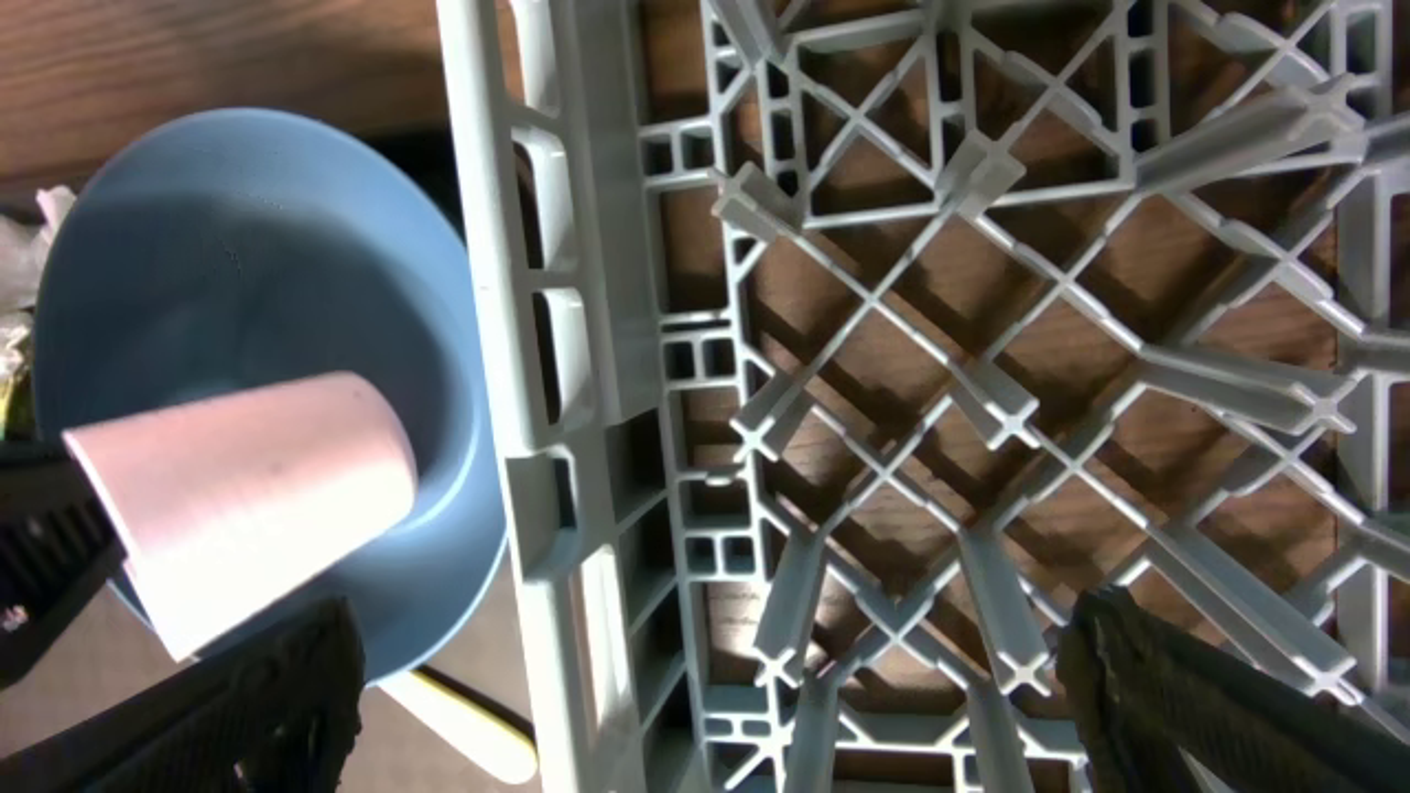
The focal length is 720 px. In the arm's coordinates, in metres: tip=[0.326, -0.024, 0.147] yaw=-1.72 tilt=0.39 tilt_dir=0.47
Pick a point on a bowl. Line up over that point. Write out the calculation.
Bowl: pixel (261, 263)
Going straight down, the gripper lands at: (806, 444)
Gap right in the image ≈ -0.212 m
Gap up in the image ≈ 0.064 m
Image right, in the arm's axes = (cos(yaw), sin(yaw)) = (cos(-1.72), sin(-1.72)) = (-0.149, -0.989)
Image up, in the arm's axes = (-sin(yaw), cos(yaw)) = (0.989, -0.149)
Move = gap right × image right + gap up × image up = -0.212 × (-0.149, -0.989) + 0.064 × (0.989, -0.149) = (0.095, 0.200) m
New position = tip + move = (0.326, -0.024) + (0.095, 0.200) = (0.421, 0.176) m
Distance to move = √(0.095² + 0.200²) = 0.221 m
Lined up to begin with (within 0.02 m)? 0.221 ≥ 0.02, so no
